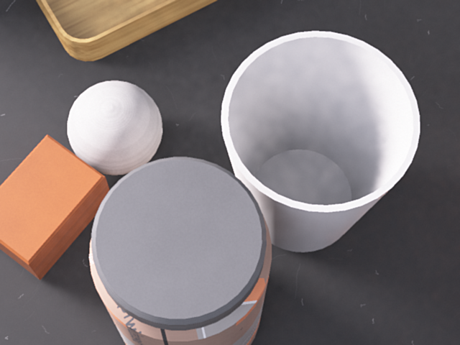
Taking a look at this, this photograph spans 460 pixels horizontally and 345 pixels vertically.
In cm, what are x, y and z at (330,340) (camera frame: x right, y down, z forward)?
(5.4, 9.0, 48.1)

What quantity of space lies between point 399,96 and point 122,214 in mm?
146

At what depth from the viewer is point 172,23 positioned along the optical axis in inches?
21.70

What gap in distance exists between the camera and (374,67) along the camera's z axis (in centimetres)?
42.7

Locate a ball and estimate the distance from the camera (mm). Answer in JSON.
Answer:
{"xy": [114, 127], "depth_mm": 470}

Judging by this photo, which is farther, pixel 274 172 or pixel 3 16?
pixel 3 16

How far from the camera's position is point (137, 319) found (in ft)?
1.180

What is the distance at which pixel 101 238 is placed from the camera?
36.1 cm

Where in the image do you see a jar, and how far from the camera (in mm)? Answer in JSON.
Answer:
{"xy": [181, 255], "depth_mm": 359}

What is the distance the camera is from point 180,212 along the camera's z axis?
1.198 feet

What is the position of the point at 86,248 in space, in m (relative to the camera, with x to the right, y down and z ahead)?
(-0.080, 0.042, 0.498)

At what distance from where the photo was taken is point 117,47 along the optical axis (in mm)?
541

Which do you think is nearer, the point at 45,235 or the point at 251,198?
the point at 251,198

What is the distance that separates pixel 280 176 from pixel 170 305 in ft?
0.575

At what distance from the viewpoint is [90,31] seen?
1.788 feet

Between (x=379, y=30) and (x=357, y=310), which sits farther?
(x=379, y=30)

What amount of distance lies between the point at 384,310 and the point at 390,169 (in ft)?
0.319

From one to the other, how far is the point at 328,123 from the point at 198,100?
8.7 cm

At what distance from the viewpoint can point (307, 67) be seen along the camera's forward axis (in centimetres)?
44.6
